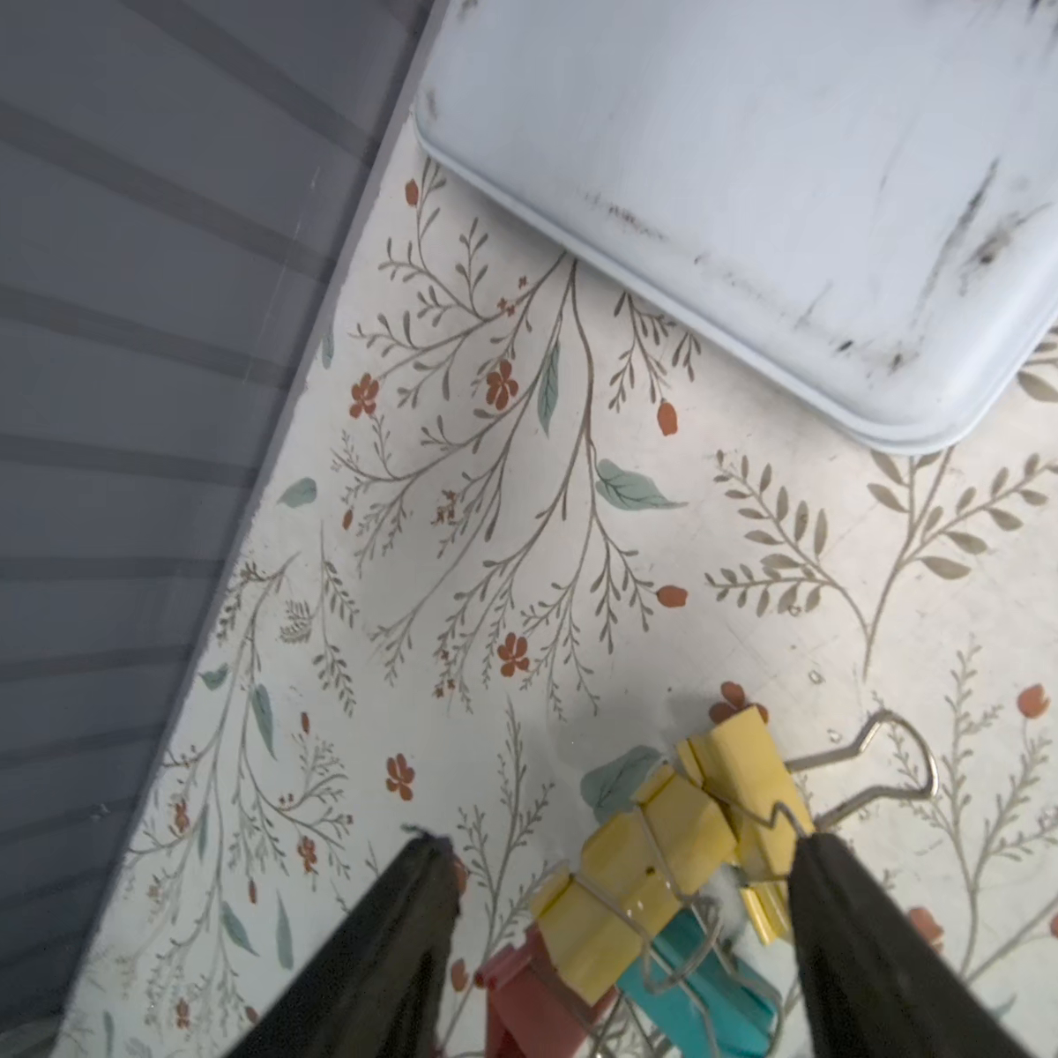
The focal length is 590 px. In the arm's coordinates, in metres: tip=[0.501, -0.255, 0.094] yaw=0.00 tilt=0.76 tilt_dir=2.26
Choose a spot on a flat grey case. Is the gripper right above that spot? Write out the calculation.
Flat grey case: pixel (823, 183)
Spot straight below the gripper: (739, 769)
Error right in the picture ≈ 0.028 m
Error up in the picture ≈ 0.122 m
Picture right, in the arm's axes = (cos(yaw), sin(yaw)) = (cos(0.00), sin(0.00)) = (1.000, 0.000)
Picture up, in the arm's axes = (-sin(yaw), cos(yaw)) = (0.000, 1.000)
Move = error right · picture right + error up · picture up = 0.028 · (1.000, 0.000) + 0.122 · (0.000, 1.000) = (0.028, 0.122) m
Goal = tip + move = (0.501, -0.255) + (0.028, 0.122) = (0.529, -0.133) m
Length of the move = √(0.028² + 0.122²) = 0.125 m
Lined up (within 0.02 m)? 0.125 ≥ 0.02, so no
